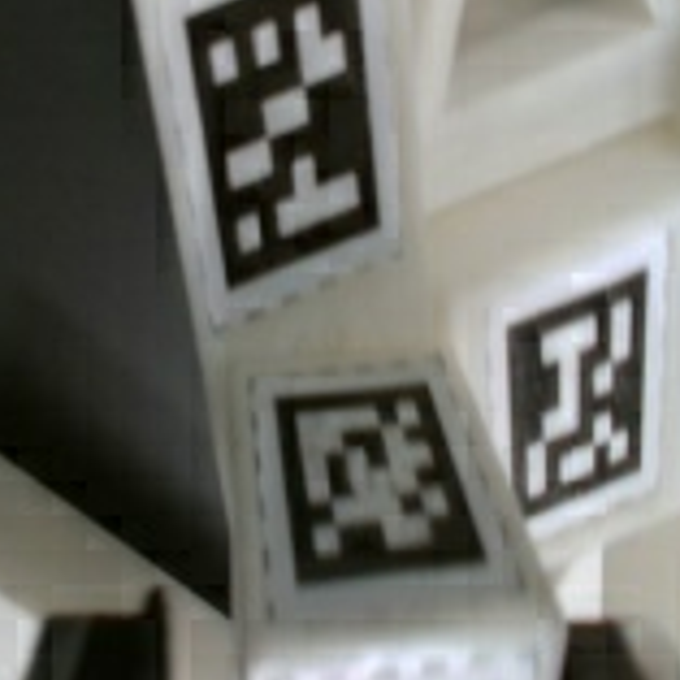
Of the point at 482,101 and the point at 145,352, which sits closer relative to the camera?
the point at 482,101

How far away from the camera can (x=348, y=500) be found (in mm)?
72

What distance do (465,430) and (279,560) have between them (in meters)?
0.025

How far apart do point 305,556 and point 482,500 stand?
0.063 feet

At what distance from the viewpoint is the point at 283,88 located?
7.5 centimetres

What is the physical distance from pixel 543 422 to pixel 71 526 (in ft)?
0.501

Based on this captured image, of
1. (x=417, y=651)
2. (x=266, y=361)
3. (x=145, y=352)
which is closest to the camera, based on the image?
(x=417, y=651)

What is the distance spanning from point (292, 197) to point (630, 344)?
0.048 m

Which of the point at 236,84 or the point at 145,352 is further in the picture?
the point at 145,352

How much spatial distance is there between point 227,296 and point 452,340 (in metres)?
0.029

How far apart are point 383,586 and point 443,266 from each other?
3.2cm

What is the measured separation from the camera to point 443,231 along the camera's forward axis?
0.299ft

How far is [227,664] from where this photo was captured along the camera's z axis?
0.217 meters

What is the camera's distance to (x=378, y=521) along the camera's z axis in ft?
0.229

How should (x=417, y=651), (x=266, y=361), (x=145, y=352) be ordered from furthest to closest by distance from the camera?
(x=145, y=352), (x=266, y=361), (x=417, y=651)

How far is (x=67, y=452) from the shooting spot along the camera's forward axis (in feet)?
0.656

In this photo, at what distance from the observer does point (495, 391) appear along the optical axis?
0.092 metres

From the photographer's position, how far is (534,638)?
2.51 inches

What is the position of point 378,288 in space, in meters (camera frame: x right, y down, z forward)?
(0.005, -0.004, 0.084)

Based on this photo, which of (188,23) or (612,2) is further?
(612,2)

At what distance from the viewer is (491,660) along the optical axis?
6.3 cm

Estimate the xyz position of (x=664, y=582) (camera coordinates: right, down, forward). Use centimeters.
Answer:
(5.2, 2.2, 11.3)

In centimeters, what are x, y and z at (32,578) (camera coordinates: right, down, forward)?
(-8.3, 3.6, 18.2)
